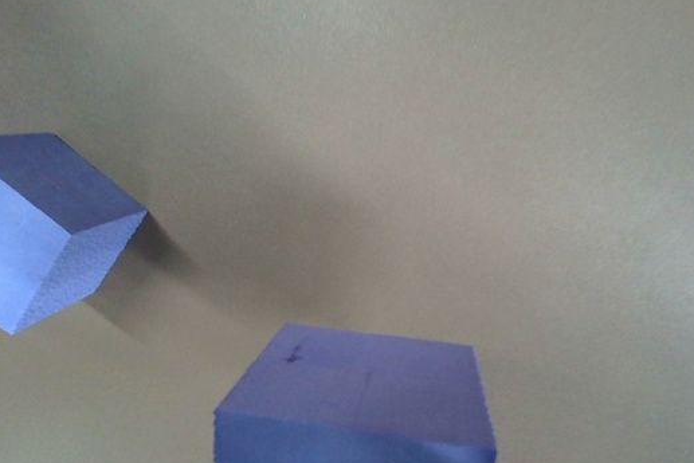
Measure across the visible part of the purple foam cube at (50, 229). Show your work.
Real size ~ 8.7 cm
Endpoints: (50, 134), (50, 314)
Apparent size = 314 - 134 = 180 px
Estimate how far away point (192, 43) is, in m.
0.24
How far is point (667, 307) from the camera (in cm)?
25.4
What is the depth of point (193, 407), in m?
0.30
